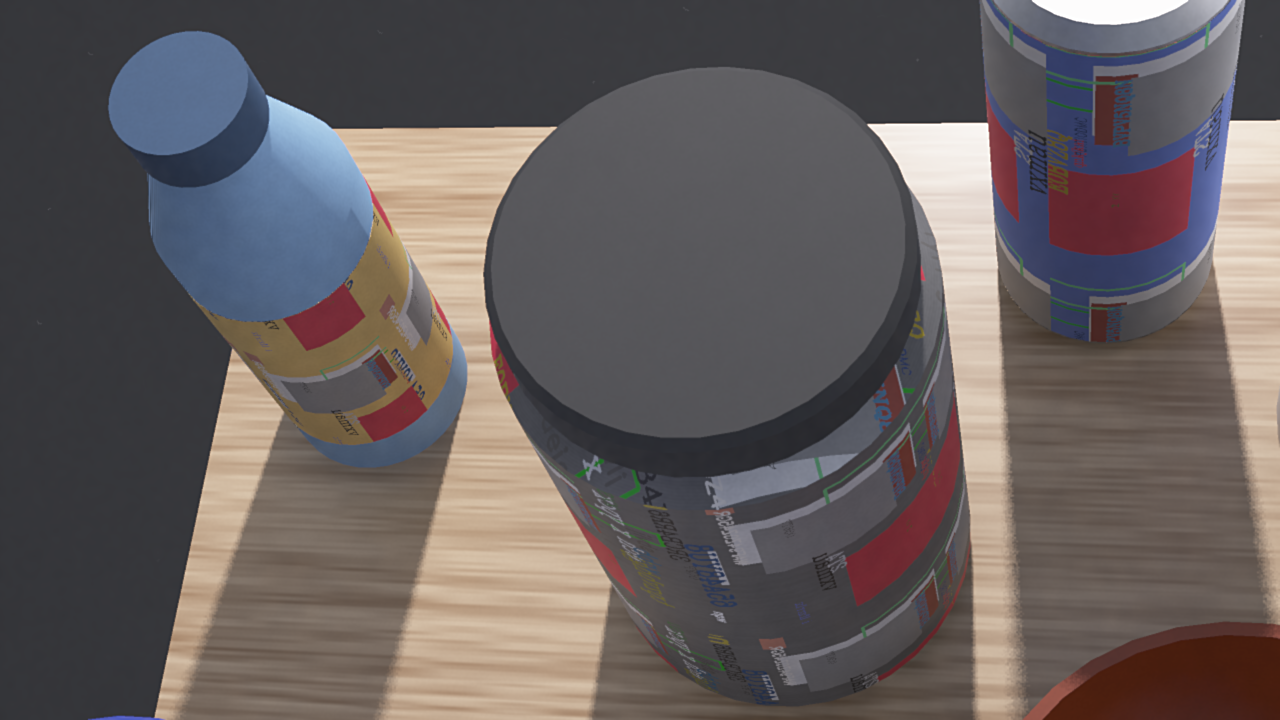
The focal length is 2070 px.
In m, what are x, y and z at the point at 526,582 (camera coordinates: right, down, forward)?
(-0.028, 0.055, 0.513)

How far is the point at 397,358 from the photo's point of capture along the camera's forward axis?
49.8cm

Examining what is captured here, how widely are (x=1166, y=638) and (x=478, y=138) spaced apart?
23.8 cm

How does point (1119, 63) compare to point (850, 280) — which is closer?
point (850, 280)

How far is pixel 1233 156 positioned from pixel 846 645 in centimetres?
17.6

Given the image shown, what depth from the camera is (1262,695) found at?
450 millimetres

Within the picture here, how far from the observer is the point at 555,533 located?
0.518 metres

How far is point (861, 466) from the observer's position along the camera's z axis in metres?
0.377

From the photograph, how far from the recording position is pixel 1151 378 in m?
0.507

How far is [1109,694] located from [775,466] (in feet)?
0.404

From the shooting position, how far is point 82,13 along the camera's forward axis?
1.632 meters

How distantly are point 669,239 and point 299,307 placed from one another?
0.117m

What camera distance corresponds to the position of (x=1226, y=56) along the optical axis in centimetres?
41.7

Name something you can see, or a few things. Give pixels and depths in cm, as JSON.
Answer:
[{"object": "jar", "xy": [739, 377], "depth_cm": 36.1}]

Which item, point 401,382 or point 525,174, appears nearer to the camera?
point 525,174

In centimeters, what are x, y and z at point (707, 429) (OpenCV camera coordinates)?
(1.2, 1.2, 35.8)

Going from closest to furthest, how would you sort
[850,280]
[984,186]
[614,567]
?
[850,280], [614,567], [984,186]

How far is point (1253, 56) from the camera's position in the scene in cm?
142.0
